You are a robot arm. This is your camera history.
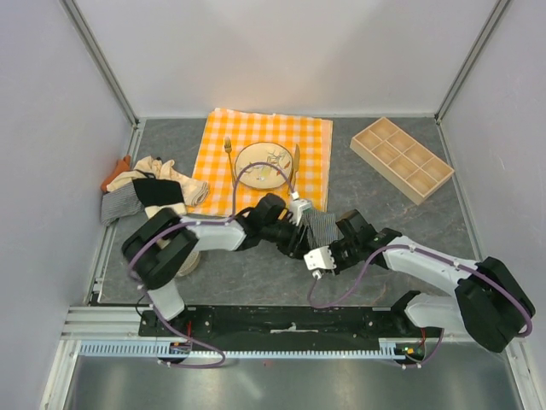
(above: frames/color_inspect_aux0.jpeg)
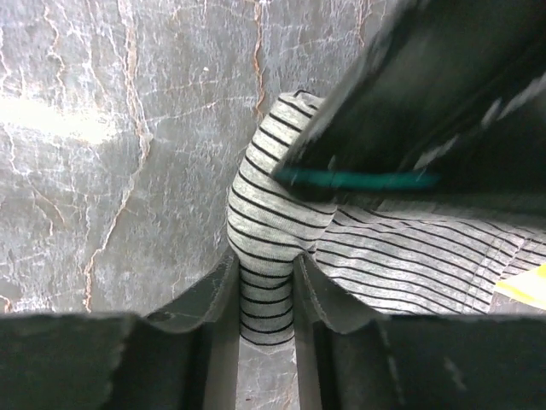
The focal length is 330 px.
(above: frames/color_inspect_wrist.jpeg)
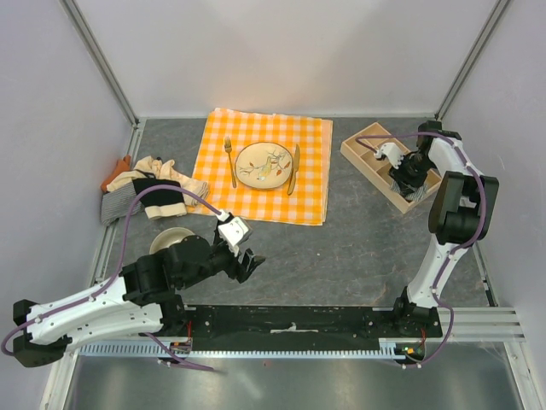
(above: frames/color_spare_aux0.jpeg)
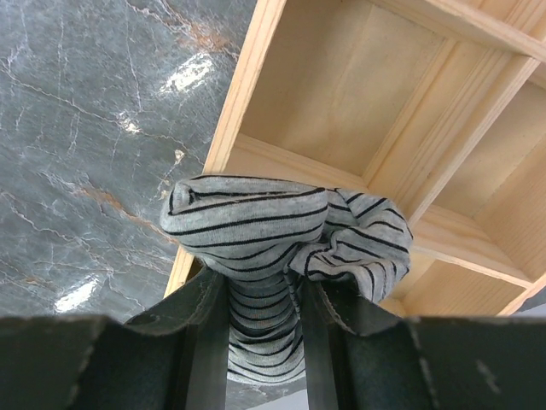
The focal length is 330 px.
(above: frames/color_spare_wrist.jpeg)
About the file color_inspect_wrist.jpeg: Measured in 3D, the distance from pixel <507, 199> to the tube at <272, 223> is 0.07 m.
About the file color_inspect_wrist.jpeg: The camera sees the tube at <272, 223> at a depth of 0.12 m.
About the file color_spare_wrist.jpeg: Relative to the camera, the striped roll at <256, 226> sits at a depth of 0.10 m.
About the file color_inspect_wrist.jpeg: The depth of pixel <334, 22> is 0.13 m.
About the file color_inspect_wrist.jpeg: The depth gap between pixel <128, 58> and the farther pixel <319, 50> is 0.02 m.
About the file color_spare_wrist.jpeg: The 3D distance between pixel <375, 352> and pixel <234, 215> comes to 0.07 m.
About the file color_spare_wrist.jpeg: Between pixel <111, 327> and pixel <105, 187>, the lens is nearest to pixel <111, 327>.
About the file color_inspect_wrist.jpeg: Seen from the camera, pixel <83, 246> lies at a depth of 0.13 m.
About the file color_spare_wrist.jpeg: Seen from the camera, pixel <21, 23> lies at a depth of 0.13 m.
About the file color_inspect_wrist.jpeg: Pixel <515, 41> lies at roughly 0.06 m from the camera.
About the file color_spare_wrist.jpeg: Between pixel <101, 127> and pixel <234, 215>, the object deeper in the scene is pixel <101, 127>.
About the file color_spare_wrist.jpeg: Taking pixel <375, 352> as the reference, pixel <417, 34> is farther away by 0.09 m.
